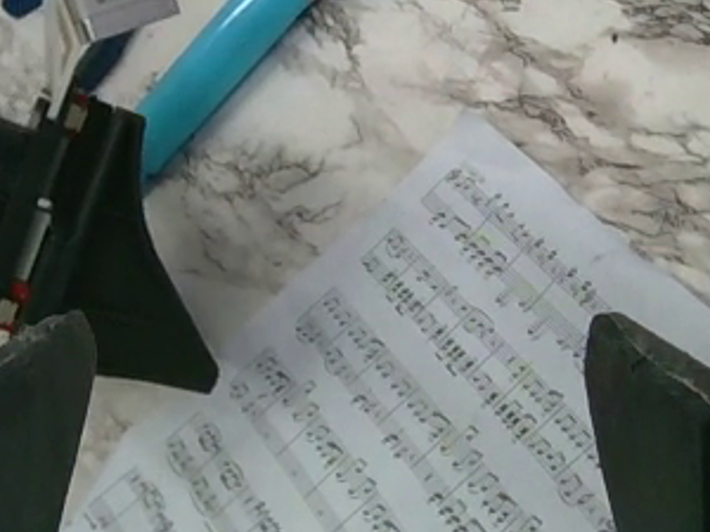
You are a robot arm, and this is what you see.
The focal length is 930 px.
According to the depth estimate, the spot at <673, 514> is 0.106 meters from the camera.
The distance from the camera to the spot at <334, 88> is 0.492 meters.
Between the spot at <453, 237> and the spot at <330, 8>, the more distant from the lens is the spot at <330, 8>.
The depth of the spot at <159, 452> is 0.447 meters.
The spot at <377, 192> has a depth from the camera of 0.455 meters.
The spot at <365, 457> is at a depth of 0.402 meters.
